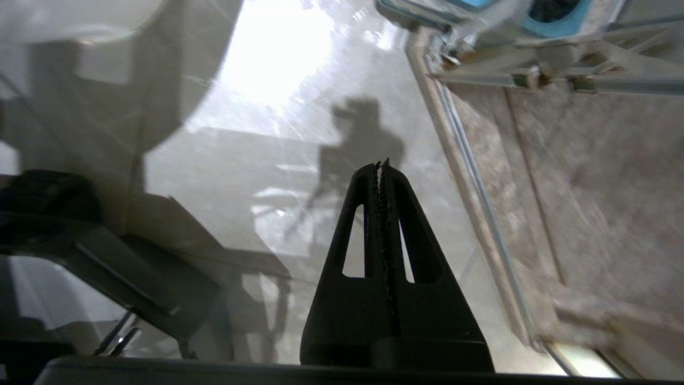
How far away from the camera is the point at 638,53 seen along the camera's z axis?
0.625ft

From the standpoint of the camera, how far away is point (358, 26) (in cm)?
49.3

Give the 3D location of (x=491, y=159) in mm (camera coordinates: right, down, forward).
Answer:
(230, -49, 535)

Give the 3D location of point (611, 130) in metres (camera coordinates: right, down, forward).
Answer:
(0.444, -0.100, 0.566)

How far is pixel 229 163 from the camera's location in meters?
0.543

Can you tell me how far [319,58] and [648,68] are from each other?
1.309ft

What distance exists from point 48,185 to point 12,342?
20.0cm

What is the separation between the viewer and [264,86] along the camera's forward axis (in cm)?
51.1

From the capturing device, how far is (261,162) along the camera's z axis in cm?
54.8

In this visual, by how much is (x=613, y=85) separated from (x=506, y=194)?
0.380 meters

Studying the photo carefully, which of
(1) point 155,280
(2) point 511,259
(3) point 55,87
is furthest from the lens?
(2) point 511,259

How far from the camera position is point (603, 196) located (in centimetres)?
60.5

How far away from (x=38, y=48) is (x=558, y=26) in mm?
622

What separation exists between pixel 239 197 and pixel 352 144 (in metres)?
0.203

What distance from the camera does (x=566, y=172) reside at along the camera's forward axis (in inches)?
22.79

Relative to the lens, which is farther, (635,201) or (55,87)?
(635,201)

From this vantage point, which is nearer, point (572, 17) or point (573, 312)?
point (572, 17)

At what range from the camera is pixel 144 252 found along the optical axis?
0.494 meters

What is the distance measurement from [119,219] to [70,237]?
0.228 metres

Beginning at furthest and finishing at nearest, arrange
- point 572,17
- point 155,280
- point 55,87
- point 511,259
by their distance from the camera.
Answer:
point 511,259 → point 55,87 → point 155,280 → point 572,17

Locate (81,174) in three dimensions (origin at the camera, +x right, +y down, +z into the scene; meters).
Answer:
(-0.403, -0.025, 0.523)

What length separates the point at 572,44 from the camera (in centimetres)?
23.8

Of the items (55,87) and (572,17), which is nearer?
(572,17)
